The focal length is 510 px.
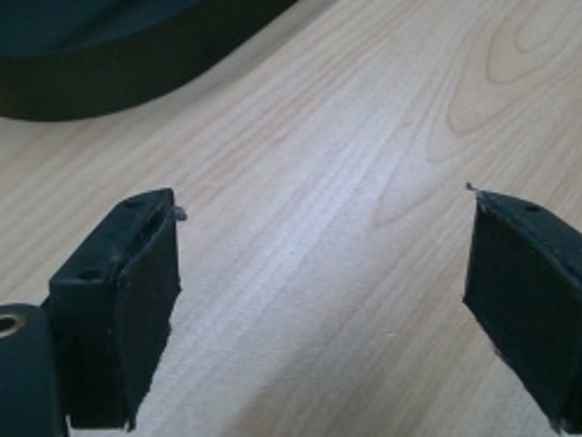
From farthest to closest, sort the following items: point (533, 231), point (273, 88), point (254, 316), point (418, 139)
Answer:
point (273, 88) → point (418, 139) → point (254, 316) → point (533, 231)

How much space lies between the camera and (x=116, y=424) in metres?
0.073

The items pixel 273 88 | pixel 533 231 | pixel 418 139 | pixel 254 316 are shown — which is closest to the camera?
pixel 533 231

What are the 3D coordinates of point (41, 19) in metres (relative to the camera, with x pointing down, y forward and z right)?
(-0.090, 0.223, -0.114)

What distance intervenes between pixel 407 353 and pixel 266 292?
4.0cm

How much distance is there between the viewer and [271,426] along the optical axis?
12.2 cm

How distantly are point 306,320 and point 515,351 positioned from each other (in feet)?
0.203

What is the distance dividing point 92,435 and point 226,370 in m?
0.036

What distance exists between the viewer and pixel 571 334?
0.070 metres

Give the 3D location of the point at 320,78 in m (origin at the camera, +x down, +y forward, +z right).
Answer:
(-0.053, 0.190, 0.011)

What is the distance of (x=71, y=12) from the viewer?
0.735 ft

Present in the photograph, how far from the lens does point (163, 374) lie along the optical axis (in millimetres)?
131

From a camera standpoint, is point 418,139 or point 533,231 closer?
point 533,231

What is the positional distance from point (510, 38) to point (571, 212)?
0.081 meters

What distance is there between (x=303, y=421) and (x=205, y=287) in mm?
45

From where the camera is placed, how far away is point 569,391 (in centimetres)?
7.2

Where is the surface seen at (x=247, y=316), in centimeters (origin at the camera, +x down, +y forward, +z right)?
(2.6, 13.9, -1.2)

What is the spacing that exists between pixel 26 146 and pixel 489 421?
172mm

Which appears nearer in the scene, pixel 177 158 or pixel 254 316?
pixel 254 316

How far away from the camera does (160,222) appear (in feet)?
0.289

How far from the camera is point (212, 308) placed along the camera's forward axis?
14.1 centimetres

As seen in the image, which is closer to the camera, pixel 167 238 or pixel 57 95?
pixel 167 238

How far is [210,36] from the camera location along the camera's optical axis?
0.621 ft
